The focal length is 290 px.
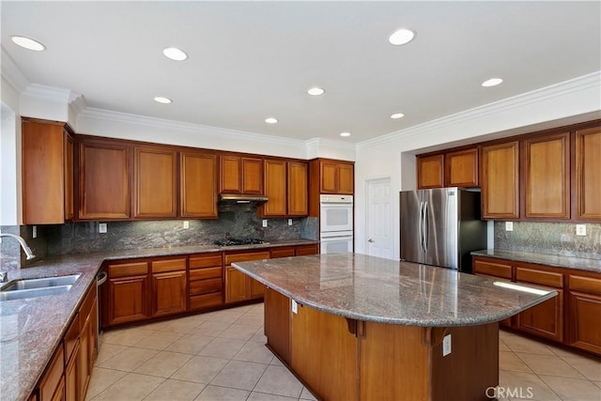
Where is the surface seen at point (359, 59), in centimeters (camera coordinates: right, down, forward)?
(46, -110, 228)

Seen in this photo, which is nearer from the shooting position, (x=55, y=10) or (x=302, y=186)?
(x=55, y=10)

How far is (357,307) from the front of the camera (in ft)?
5.23

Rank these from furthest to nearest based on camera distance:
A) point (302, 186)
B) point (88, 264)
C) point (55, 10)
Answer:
1. point (302, 186)
2. point (88, 264)
3. point (55, 10)

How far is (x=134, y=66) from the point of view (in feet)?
7.82

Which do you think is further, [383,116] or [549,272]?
[383,116]

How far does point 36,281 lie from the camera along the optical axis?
91.7 inches

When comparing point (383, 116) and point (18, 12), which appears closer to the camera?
point (18, 12)

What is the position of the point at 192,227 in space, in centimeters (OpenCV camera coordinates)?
(-162, 41, 436)

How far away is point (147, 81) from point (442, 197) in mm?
3556

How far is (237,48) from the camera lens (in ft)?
6.95

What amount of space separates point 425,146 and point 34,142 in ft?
14.7

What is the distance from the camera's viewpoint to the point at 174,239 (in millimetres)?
4223

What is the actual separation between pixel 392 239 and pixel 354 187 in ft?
3.94

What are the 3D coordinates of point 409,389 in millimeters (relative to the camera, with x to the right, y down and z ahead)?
(599, 1034, 1598)

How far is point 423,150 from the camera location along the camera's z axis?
14.1ft

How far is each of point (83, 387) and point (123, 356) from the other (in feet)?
2.67

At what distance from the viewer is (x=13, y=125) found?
2.63m

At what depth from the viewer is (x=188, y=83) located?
2.72 meters

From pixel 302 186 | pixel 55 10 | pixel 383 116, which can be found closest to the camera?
pixel 55 10

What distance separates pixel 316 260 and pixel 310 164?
8.11 ft

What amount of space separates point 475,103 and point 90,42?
3.61m

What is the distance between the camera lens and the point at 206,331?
11.1ft
